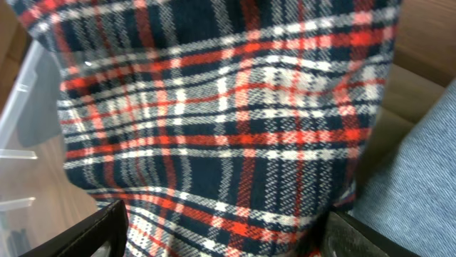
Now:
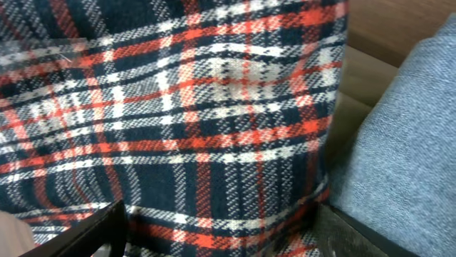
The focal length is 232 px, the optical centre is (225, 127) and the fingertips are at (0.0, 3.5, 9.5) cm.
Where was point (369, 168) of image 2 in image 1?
[410, 179]
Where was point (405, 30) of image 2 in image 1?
[452, 50]
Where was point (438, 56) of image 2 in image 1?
out of view
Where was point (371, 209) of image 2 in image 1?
[408, 217]
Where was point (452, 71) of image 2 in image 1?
out of view
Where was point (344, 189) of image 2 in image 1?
[382, 198]
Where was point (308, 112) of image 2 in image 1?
[351, 121]
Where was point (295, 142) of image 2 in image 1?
[336, 146]
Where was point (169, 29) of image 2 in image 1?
[230, 42]
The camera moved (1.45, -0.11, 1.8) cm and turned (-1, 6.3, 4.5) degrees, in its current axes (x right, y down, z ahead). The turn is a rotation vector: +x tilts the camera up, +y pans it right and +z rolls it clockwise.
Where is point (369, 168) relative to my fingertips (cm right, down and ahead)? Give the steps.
In image 1: (410, 179)
Lens distortion: small, but the shift is too small to rely on once the turn is undone
Depth ≈ 8.9 cm
Right of the camera = (x - centre x) * depth / focal length = (369 - 225) * 8.9 / 232 = 5.5 cm
Down from the camera = (y - centre y) * depth / focal length = (168 - 127) * 8.9 / 232 = 1.6 cm
Offset = (right, down, depth) - fingertips = (5.5, 1.6, 8.9) - (0.0, 3.5, 9.5) = (5.5, -1.9, -0.6) cm
Would the fingertips close on that exact spot? no
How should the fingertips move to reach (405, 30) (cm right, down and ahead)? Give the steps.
In image 1: (452, 50)
Lens distortion: small
Without the rotation = (452, 50) rotated by (1, -6.3, -4.5) degrees = (402, 38)
Disparity in y = 38 - 30 = 8 px, too small to triangulate
Depth ≈ 14.0 cm
Right of the camera = (x - centre x) * depth / focal length = (405 - 225) * 14.0 / 232 = 10.9 cm
Down from the camera = (y - centre y) * depth / focal length = (30 - 127) * 14.0 / 232 = -5.9 cm
Offset = (right, down, depth) - fingertips = (10.9, -5.9, 14.0) - (0.0, 3.5, 9.5) = (10.9, -9.4, 4.5) cm
Would the fingertips close on that exact spot? no
